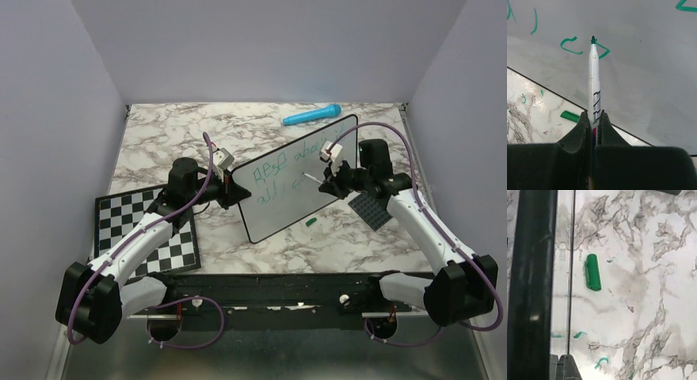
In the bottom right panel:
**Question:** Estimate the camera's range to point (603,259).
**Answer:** About 42.9 cm.

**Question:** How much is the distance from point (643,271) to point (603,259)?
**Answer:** My estimate is 5.3 cm.

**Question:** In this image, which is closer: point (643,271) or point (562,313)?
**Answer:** That's point (562,313).

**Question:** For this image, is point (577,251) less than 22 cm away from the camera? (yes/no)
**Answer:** No.

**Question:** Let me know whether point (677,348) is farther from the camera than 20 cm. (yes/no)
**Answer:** Yes.

